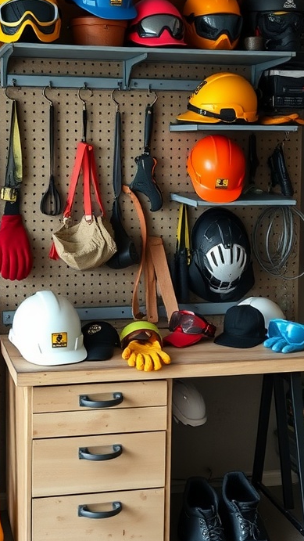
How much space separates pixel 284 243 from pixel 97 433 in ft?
4.44

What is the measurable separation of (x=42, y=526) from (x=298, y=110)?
207 cm

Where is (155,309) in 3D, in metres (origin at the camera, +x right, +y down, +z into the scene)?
(0.02, 0.18, 3.80)

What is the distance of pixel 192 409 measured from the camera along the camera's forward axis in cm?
362

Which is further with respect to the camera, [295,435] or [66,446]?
[295,435]

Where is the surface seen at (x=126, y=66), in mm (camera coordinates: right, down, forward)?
(-111, -902, 3614)

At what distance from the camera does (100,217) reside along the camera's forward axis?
12.0ft

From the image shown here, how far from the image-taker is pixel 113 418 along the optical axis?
3.22 metres

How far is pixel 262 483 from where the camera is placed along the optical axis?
407 cm

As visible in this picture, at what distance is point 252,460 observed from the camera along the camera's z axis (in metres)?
4.28

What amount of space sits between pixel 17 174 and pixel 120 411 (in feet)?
3.70

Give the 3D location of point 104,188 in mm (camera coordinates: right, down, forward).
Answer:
(-217, -374, 3756)

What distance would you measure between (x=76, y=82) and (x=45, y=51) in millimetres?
268

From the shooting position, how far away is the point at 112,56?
11.6 feet

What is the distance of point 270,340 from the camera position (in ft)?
11.3

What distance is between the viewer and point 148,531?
3.31 meters

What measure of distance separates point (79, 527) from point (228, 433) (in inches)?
47.4

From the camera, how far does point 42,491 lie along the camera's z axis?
3177 mm

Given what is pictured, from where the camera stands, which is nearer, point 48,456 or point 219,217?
point 48,456
